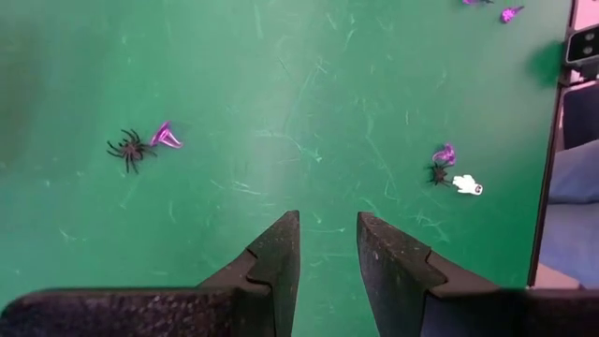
The arm's lateral step to align the jaws with the purple trinket seen at (508, 17) is 0.240 metres right.
From the hand's current position, the black spider seen at (437, 168) is to the right.
For the fingers to point right at the purple trinket seen at (508, 17), the wrist-cam view says move up.
To reach the purple witch hat seen at (163, 137), the hand has to go left.
